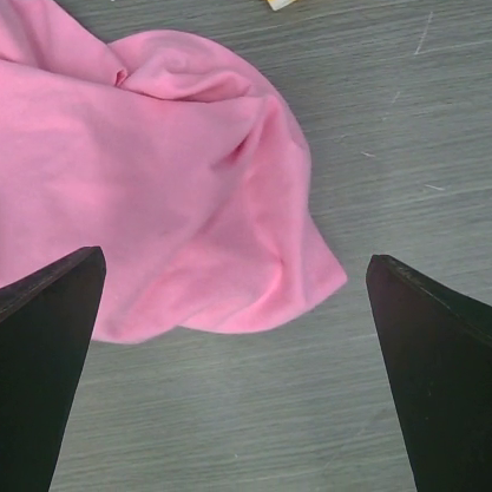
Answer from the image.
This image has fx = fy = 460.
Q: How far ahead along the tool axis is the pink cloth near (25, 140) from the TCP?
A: Around 10.4 centimetres
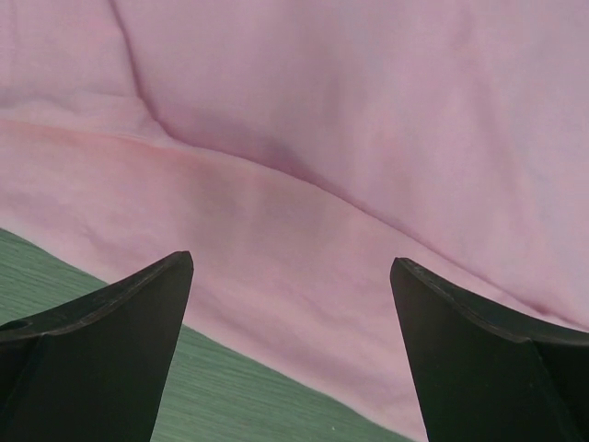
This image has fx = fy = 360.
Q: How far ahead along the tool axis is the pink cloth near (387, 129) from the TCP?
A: Around 10.9 centimetres
